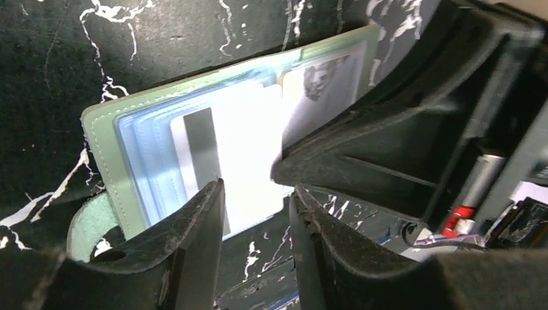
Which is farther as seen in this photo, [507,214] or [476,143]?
[507,214]

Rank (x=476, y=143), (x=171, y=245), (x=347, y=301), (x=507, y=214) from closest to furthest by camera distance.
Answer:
(x=347, y=301), (x=171, y=245), (x=476, y=143), (x=507, y=214)

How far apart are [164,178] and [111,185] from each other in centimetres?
2.3

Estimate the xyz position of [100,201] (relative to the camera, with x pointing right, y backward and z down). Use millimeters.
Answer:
(-75, -150, 20)

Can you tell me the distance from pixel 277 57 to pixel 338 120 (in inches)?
1.84

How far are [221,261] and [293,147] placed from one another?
10.0 centimetres

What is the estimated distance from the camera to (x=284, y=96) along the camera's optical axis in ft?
0.578

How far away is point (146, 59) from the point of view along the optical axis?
0.429 feet

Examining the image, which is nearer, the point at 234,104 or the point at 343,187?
the point at 234,104

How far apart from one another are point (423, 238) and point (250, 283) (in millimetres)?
309

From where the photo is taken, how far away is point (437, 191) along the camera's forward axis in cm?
16.9

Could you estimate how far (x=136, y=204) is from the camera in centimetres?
15.8

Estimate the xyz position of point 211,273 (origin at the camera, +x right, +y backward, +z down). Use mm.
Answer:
(-19, -109, 36)

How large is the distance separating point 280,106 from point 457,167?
0.085 m

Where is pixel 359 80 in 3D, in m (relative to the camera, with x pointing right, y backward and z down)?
(0.051, -0.216, -0.045)

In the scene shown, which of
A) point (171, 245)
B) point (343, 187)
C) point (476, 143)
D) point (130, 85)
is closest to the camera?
point (171, 245)

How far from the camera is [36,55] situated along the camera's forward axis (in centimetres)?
10.8

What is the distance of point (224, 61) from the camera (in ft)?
0.502

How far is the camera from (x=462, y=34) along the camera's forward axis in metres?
0.147

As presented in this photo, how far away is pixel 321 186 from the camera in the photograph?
0.192m

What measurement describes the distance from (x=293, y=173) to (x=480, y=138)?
87mm

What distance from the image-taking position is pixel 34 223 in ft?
0.454

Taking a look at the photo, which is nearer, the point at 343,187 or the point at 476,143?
the point at 476,143
